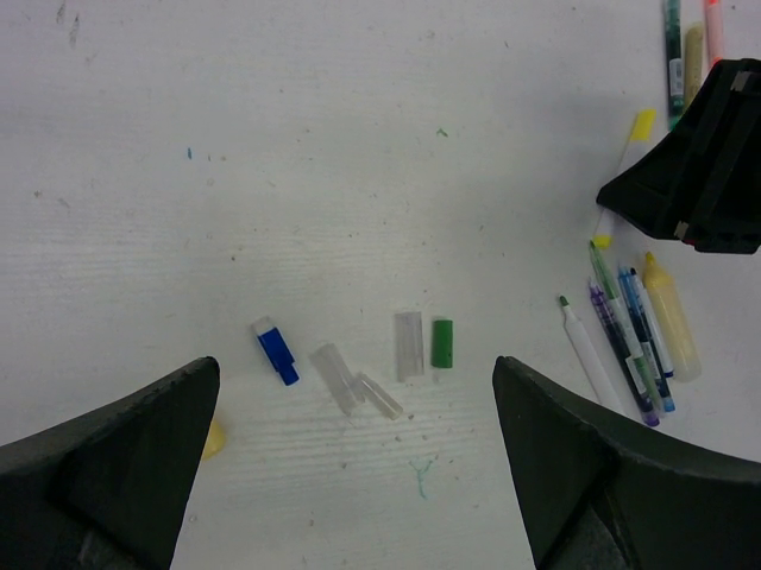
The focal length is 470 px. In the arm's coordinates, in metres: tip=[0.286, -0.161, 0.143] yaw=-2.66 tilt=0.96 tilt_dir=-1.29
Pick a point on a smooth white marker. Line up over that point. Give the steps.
Smooth white marker: at (574, 327)
Spot straight below the gripper: (307, 347)
Gap right in the image: about 0.190 m
Gap up in the image: about 0.014 m
Image right, in the arm's axes = (cos(yaw), sin(yaw)) = (cos(-2.66), sin(-2.66)) = (-0.886, -0.463)
Image up, in the arm's axes = (-sin(yaw), cos(yaw)) = (0.463, -0.886)
Move = gap right * image right + gap up * image up = 0.190 * (-0.886, -0.463) + 0.014 * (0.463, -0.886) = (-0.162, -0.100) m
Goal = tip + move = (0.286, -0.161) + (-0.162, -0.100) = (0.124, -0.261) m
Distance to move = sqrt((-0.162)^2 + (-0.100)^2) = 0.190 m
Already lined up (within 0.02 m)? 0.190 >= 0.02, so no
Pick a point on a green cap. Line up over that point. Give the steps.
Green cap: at (442, 325)
Spot straight below the gripper: (307, 347)
Gap right in the image: about 0.086 m
Gap up in the image: about 0.014 m
Image right, in the arm's axes = (cos(yaw), sin(yaw)) = (cos(-2.66), sin(-2.66)) = (-0.886, -0.463)
Image up, in the arm's axes = (-sin(yaw), cos(yaw)) = (0.463, -0.886)
Move = gap right * image right + gap up * image up = 0.086 * (-0.886, -0.463) + 0.014 * (0.463, -0.886) = (-0.070, -0.052) m
Goal = tip + move = (0.286, -0.161) + (-0.070, -0.052) = (0.216, -0.213) m
Distance to move = sqrt((-0.070)^2 + (-0.052)^2) = 0.087 m
Already lined up (within 0.02 m)? 0.087 >= 0.02, so no
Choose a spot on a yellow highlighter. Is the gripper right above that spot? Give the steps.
Yellow highlighter: at (646, 121)
Spot straight below the gripper: (307, 347)
Gap right in the image: about 0.266 m
Gap up in the image: about 0.178 m
Image right, in the arm's axes = (cos(yaw), sin(yaw)) = (cos(-2.66), sin(-2.66)) = (-0.886, -0.463)
Image up, in the arm's axes = (-sin(yaw), cos(yaw)) = (0.463, -0.886)
Move = gap right * image right + gap up * image up = 0.266 * (-0.886, -0.463) + 0.178 * (0.463, -0.886) = (-0.153, -0.281) m
Goal = tip + move = (0.286, -0.161) + (-0.153, -0.281) = (0.133, -0.442) m
Distance to move = sqrt((-0.153)^2 + (-0.281)^2) = 0.320 m
Lined up (within 0.02 m)? 0.320 >= 0.02, so no
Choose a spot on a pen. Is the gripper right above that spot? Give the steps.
Pen: at (607, 317)
Spot straight below the gripper: (307, 347)
Gap right in the image: about 0.218 m
Gap up in the image: about 0.022 m
Image right, in the arm's axes = (cos(yaw), sin(yaw)) = (cos(-2.66), sin(-2.66)) = (-0.886, -0.463)
Image up, in the arm's axes = (-sin(yaw), cos(yaw)) = (0.463, -0.886)
Move = gap right * image right + gap up * image up = 0.218 * (-0.886, -0.463) + 0.022 * (0.463, -0.886) = (-0.183, -0.120) m
Goal = tip + move = (0.286, -0.161) + (-0.183, -0.120) = (0.103, -0.281) m
Distance to move = sqrt((-0.183)^2 + (-0.120)^2) = 0.219 m
Lined up (within 0.02 m)? 0.219 >= 0.02, so no
